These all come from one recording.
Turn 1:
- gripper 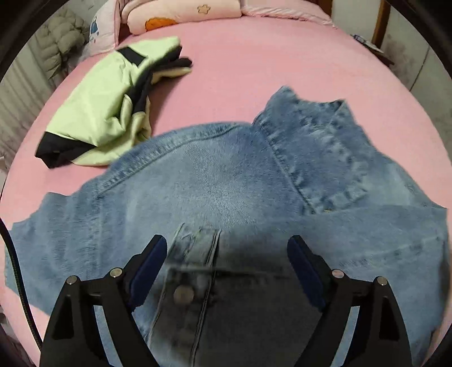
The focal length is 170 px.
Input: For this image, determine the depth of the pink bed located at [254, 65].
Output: 27.1 centimetres.
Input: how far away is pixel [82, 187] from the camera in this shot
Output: 17.5 centimetres.
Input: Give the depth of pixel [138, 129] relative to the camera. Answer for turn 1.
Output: 17.9 centimetres.
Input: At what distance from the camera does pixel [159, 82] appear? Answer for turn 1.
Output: 25.9 centimetres.
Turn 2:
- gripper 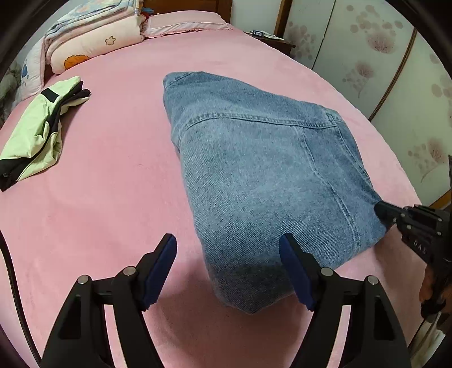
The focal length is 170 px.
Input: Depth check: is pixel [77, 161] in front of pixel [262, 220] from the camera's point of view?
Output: No.
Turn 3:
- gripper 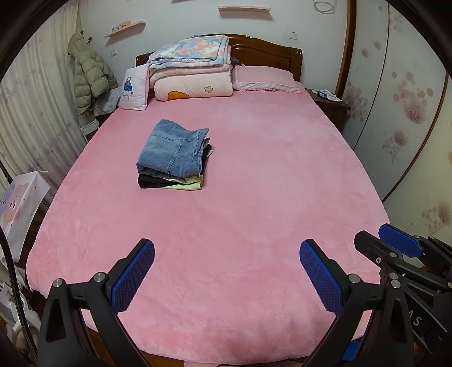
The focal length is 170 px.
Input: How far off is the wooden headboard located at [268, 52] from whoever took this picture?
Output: 136.9 centimetres.
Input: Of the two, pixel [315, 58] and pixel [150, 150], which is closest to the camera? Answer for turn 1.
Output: Pixel [150, 150].
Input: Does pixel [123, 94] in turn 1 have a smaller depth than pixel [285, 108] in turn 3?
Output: Yes.
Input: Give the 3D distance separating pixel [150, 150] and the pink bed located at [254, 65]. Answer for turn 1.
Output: 26.5 centimetres.
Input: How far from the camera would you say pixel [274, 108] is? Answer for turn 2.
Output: 22.0 centimetres.
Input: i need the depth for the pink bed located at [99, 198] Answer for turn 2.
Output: 17.8 centimetres.
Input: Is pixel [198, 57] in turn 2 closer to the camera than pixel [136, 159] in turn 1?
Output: No.
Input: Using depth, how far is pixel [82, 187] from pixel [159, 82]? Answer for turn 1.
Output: 22.5 centimetres.
